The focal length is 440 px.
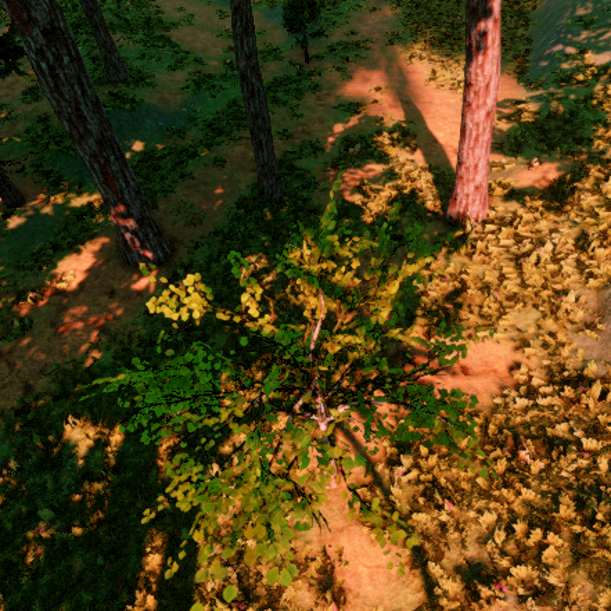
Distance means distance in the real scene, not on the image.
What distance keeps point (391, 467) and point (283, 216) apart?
830cm

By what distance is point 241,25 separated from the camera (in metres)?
10.7

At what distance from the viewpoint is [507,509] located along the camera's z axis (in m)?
6.42

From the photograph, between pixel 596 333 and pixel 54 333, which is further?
pixel 54 333

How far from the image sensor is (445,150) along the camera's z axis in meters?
14.7

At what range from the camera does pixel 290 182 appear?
14.7 metres

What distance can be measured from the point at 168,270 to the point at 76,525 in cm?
652

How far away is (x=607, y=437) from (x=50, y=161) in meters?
17.7

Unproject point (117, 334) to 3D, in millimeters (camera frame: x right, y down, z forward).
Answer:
(-4505, 719, 11087)

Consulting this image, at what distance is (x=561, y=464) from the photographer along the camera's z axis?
21.9ft

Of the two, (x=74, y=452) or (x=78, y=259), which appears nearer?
(x=74, y=452)

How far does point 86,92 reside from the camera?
9.69m

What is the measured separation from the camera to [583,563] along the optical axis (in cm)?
539

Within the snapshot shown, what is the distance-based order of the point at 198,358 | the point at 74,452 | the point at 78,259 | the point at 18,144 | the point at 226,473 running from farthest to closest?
the point at 18,144, the point at 78,259, the point at 74,452, the point at 198,358, the point at 226,473

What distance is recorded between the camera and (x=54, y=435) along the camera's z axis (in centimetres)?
921

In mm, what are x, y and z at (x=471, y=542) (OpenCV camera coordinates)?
(2474, 3513, 6339)

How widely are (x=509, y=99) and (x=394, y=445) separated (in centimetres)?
1434

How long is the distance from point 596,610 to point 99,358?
33.9 ft

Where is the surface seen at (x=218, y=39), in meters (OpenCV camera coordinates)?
(-4.29, -13.34, 22.88)

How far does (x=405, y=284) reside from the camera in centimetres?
641

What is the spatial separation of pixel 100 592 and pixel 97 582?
21 cm

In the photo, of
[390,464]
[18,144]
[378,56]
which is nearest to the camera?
[390,464]

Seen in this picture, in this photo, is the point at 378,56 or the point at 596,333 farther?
the point at 378,56
